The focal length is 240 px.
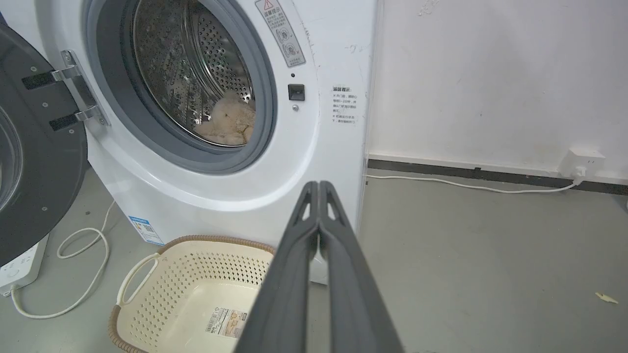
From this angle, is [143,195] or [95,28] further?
[143,195]

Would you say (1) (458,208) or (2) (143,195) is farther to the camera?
(1) (458,208)

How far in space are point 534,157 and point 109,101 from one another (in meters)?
1.173

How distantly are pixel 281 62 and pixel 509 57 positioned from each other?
27.84 inches

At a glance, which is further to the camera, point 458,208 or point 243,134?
point 458,208

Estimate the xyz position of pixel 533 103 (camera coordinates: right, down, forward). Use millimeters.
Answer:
(663, -213, 693)

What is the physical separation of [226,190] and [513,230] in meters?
0.809

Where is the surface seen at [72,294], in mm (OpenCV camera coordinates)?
(-645, 326, 612)

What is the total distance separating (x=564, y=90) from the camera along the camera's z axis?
2.145ft

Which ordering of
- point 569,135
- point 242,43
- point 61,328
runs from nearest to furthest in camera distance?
point 242,43 → point 61,328 → point 569,135

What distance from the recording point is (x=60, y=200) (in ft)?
1.426

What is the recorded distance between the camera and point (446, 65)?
705 millimetres

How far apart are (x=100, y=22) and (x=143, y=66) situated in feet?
0.391

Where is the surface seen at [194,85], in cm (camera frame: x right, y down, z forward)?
(-26.9, -20.3, 54.5)

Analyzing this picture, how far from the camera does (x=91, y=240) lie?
75.7cm

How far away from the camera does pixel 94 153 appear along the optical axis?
50.7 cm

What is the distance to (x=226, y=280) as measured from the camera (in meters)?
0.604

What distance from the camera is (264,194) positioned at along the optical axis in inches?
17.98

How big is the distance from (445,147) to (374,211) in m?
0.348

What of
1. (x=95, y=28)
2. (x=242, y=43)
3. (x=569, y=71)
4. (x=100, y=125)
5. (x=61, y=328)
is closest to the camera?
(x=242, y=43)

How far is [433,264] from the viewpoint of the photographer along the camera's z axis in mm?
630

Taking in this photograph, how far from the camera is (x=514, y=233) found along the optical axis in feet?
2.251

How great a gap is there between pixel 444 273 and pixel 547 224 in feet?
1.322
